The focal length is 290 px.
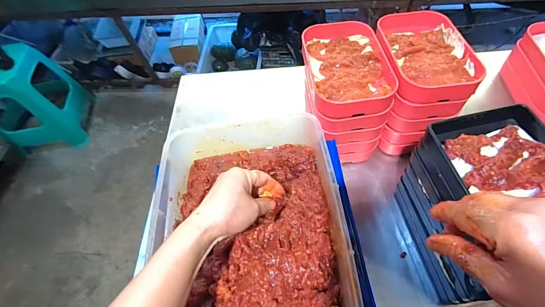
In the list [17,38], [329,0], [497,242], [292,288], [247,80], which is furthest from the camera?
[17,38]

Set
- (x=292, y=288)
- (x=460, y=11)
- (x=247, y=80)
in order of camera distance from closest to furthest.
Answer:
(x=292, y=288), (x=247, y=80), (x=460, y=11)

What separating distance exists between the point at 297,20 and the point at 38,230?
1537 mm

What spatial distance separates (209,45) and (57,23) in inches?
42.52

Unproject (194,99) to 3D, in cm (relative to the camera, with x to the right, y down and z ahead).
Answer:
(-18.2, -12.9, 70.3)

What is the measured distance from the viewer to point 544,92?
0.486m

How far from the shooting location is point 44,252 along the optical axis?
1.368 m

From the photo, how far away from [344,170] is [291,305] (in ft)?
0.837

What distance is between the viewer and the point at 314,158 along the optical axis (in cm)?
51.0

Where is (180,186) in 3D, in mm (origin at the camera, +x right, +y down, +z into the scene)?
(-149, 54, 492)

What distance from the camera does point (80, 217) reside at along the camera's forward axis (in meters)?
1.419

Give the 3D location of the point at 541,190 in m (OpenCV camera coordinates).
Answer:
(0.278, 0.038, 0.288)

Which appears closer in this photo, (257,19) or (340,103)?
(340,103)

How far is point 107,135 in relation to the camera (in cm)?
164.0

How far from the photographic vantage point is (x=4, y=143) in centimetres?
151.4

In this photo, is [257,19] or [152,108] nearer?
[257,19]

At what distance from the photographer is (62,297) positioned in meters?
1.134

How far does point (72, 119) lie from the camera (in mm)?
1583

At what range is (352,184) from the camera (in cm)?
53.4

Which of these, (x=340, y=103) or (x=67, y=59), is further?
(x=67, y=59)

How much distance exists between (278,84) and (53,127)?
138.3 centimetres

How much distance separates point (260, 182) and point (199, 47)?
1586 millimetres

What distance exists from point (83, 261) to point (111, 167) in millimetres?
505
